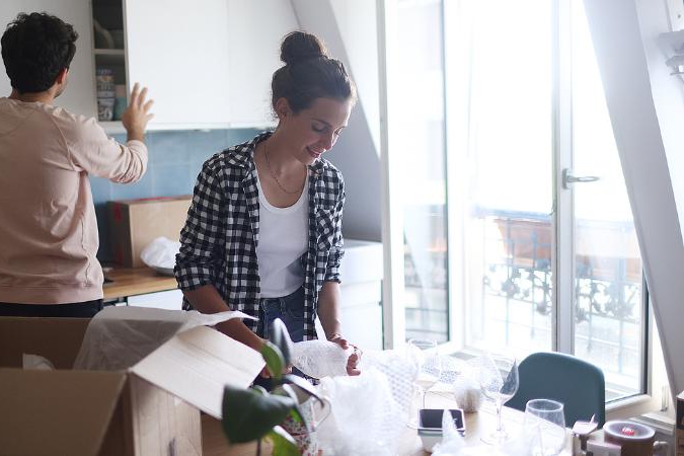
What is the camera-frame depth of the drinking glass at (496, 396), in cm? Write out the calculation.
Edge pixels: (493, 352), (499, 444)
Real size across the view ≈ 18.5 cm
Size in the image = √((499 − 493)² + (444 − 352)²) = 92 px
Focal length ≈ 800 px
Distance = focal length × real size / size in the image = 800 × 18.5 / 92 = 160.9 cm
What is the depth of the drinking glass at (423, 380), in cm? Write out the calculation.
Edge pixels: (419, 339), (427, 407)
Real size across the view ≈ 14.6 cm
Size in the image = √((427 − 419)² + (407 − 339)²) = 68 px
Distance = focal length × real size / size in the image = 800 × 14.6 / 68 = 171.8 cm
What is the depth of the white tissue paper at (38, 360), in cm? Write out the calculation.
Edge pixels: (22, 366), (55, 367)
Real size across the view ≈ 5.1 cm
Size in the image = √((55 − 22)² + (367 − 366)²) = 33 px
Distance = focal length × real size / size in the image = 800 × 5.1 / 33 = 123.6 cm
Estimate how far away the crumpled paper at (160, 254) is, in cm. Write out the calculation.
Edge pixels: (141, 252), (179, 252)
Real size across the view ≈ 15.3 cm
Size in the image = 179 − 141 = 38 px
Distance = focal length × real size / size in the image = 800 × 15.3 / 38 = 322.1 cm
